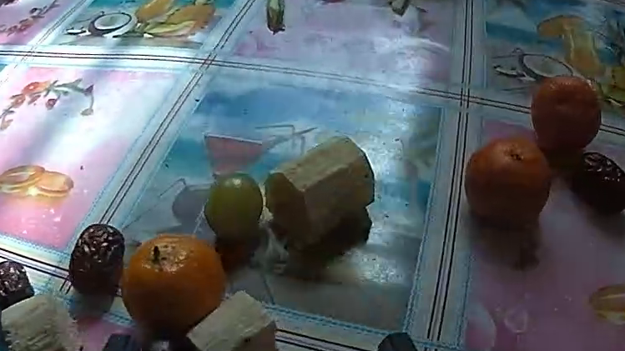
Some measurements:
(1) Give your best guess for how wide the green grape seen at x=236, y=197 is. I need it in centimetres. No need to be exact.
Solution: ~2 cm
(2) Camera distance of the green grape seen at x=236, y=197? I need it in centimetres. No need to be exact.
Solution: ~20 cm
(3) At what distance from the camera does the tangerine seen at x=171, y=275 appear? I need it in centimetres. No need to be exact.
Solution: ~17 cm
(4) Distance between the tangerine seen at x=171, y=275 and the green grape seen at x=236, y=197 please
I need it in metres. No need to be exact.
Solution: ~0.05 m
